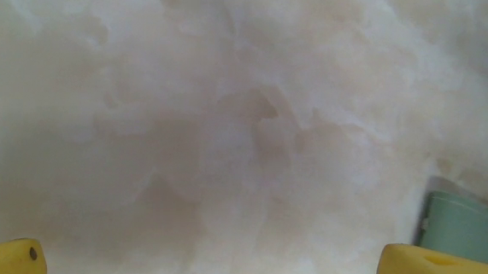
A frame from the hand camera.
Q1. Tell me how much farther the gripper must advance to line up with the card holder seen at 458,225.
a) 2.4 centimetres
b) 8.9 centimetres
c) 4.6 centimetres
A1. c) 4.6 centimetres

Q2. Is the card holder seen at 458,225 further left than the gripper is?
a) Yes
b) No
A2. b) No

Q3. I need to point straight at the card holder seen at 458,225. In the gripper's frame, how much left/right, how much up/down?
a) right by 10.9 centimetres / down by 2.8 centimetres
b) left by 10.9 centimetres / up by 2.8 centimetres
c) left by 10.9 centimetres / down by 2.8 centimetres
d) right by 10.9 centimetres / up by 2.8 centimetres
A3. a) right by 10.9 centimetres / down by 2.8 centimetres

